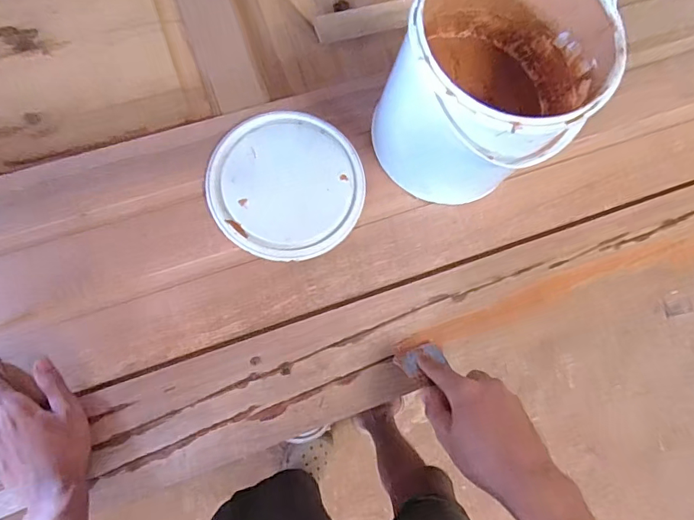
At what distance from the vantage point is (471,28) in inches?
20.59

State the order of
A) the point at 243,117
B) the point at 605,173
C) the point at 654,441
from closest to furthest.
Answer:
the point at 243,117, the point at 605,173, the point at 654,441

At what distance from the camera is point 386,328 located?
19.83 inches

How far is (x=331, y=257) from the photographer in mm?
517

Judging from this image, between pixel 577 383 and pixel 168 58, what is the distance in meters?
1.444

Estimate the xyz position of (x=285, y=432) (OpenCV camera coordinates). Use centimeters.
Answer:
(-6.4, 17.6, 46.7)

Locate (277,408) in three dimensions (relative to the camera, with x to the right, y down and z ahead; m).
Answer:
(-0.072, 0.152, 0.468)

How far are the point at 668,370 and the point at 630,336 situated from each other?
0.173 metres

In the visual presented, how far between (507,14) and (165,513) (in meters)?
1.331

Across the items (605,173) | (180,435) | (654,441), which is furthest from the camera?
(654,441)

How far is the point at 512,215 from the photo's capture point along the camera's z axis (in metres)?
0.563

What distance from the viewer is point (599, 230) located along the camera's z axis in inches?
22.74

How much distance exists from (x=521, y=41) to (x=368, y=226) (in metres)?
0.257

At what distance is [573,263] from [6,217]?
25.14 inches

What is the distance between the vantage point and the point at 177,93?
0.575 metres

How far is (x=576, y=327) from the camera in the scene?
1.497 meters

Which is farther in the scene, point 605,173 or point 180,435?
point 605,173

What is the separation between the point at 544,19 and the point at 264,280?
39.0 cm

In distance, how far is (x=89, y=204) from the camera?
19.31 inches

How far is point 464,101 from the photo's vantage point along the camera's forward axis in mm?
371

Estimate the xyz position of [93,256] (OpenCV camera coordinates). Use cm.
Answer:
(-27.8, -0.3, 48.5)

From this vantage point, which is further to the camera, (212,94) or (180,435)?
(212,94)

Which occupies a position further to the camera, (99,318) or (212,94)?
(212,94)
